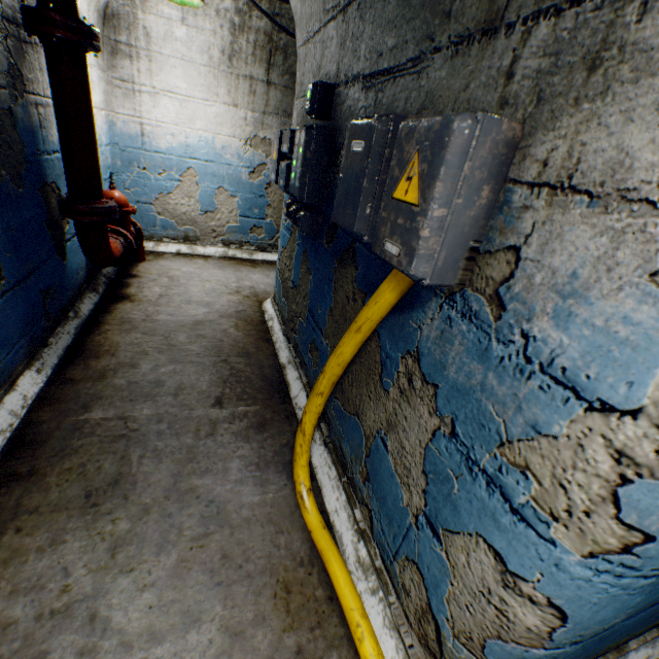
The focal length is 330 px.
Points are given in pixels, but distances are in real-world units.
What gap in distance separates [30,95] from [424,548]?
3222mm

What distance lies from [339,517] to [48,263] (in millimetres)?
2542

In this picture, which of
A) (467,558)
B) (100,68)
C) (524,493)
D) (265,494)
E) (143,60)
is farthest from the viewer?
(143,60)

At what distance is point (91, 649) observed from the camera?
110 cm

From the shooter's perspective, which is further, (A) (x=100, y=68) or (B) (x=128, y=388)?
(A) (x=100, y=68)

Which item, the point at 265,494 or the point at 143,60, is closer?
the point at 265,494

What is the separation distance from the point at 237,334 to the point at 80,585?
204 cm

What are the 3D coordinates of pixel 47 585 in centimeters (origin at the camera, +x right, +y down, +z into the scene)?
(-105, 95, 123)

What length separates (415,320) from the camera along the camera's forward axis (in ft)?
3.70

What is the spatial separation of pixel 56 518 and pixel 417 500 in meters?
1.54

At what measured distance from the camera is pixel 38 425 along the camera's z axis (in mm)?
1822

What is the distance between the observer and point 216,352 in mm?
2742

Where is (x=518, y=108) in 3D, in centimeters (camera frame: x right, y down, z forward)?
(44, -51, 76)

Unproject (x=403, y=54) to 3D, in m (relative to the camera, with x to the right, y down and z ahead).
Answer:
(0.27, -1.01, 1.21)

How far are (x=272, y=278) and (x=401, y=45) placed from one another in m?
3.49

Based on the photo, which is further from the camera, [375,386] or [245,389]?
[245,389]

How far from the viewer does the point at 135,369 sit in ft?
7.80

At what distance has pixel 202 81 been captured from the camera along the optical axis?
3.92 metres

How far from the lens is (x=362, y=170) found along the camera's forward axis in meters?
1.14

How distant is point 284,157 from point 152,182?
269 centimetres

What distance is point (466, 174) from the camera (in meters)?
0.76

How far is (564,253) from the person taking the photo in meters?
0.66

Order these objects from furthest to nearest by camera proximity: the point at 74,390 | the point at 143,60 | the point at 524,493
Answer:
1. the point at 143,60
2. the point at 74,390
3. the point at 524,493
